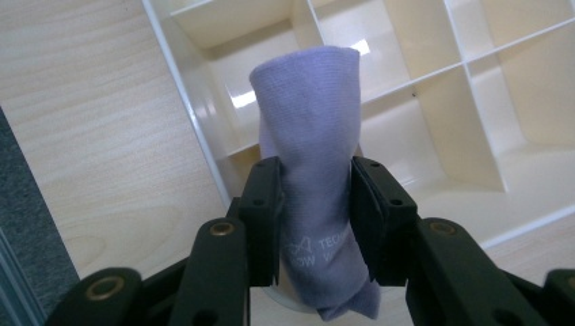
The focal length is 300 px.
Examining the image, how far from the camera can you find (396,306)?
19.0 centimetres

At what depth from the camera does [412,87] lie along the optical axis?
0.177m

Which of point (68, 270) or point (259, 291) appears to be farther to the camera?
point (68, 270)

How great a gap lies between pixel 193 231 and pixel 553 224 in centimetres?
23.3

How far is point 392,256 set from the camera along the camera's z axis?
0.077 m

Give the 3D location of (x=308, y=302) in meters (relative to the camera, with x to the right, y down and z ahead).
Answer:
(0.007, 0.044, 0.094)

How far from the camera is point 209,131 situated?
0.365 ft

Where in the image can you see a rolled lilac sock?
(308, 136)

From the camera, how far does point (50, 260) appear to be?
2.661 ft

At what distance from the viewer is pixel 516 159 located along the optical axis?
6.69 inches

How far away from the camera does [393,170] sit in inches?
7.13

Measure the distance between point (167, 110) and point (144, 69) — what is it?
1.05 inches

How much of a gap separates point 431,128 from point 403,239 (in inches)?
4.82

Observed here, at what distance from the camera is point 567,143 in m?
0.160

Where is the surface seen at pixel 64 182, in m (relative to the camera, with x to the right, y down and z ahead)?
(-0.131, 0.011, 0.171)

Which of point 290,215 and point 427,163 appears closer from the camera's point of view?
point 290,215

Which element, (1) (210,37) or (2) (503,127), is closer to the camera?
(1) (210,37)

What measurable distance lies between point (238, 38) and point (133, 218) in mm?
122
